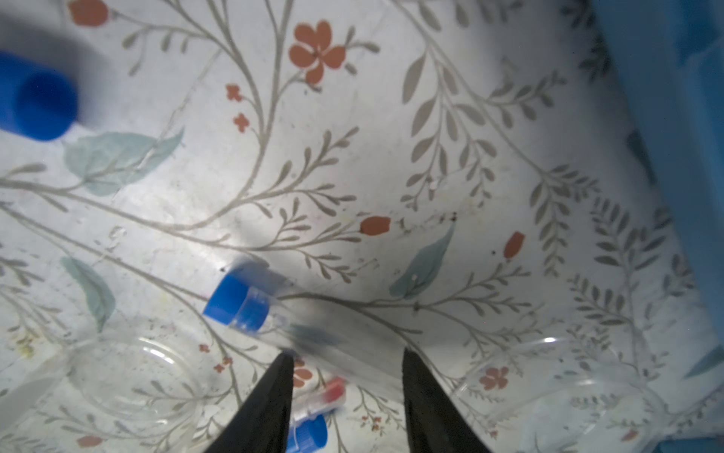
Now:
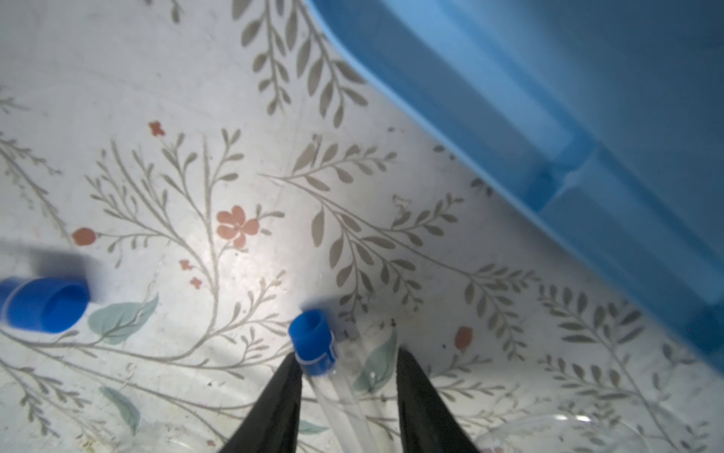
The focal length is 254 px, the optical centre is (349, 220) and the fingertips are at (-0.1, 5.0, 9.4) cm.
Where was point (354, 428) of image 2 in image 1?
[373, 338]
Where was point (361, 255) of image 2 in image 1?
[447, 126]
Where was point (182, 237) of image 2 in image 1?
[240, 49]
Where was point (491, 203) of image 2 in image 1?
[590, 92]
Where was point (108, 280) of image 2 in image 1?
[113, 92]
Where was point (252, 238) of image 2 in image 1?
[331, 73]
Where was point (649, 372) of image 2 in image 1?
[646, 301]
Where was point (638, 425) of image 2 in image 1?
[620, 352]
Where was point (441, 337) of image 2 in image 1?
[494, 242]
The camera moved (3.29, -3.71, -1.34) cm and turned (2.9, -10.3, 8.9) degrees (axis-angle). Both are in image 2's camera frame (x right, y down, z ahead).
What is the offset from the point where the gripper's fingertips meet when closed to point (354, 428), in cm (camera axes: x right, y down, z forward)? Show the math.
Same point in image 1: (373, 338)
Lens distortion: small
With the camera's turn undone = (373, 338) rotated by (-2.9, 10.3, -8.9) degrees = (442, 350)
Shift in x = 442 - 354 = 88 px
Pixels from centre = 442 - 349 = 93 px
Depth = (focal length * move right - pixels from centre * move ahead) / shift = (254 * 3.29 - 93 * (-1.34)) / 88 = (835.66 - (-124.62)) / 88 = 960.28 / 88 = 10.9 cm
Right of the camera ≈ 0.3 cm
Down from the camera ≈ 8.4 cm
From the fingertips = (right, down, depth) - fingertips = (0.3, 8.4, 10.9) - (-0.1, 5.0, 9.4) = (0.4, 3.4, 1.5) cm
Would the fingertips close on that exact spot? no
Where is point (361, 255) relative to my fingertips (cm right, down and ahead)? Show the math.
Same point in image 1: (447, 126)
Lens distortion: small
With the camera's turn undone = (447, 126) rotated by (-2.9, 10.3, -8.9) degrees = (485, 115)
Shift in y = 115 - 255 = -140 px
Pixels from centre = 115 - 220 = -105 px
Depth = (focal length * move down - pixels from centre * move ahead) / shift = (254 * (-3.71) - (-105) * (-1.34)) / (-140) = (-942.34 - 140.7) / (-140) = -1083.04 / (-140) = 7.7 cm
Right of the camera = (x - centre x) * depth / focal length = (361 - 349) * 7.7 / 254 = 0.4 cm
Down from the camera = (y - centre y) * depth / focal length = (255 - 220) * 7.7 / 254 = 1.1 cm
From the fingertips = (right, down, depth) - fingertips = (0.4, 1.1, 7.7) - (-0.1, 5.0, 9.4) = (0.5, -3.9, -1.7) cm
Would the fingertips close on that exact spot? no
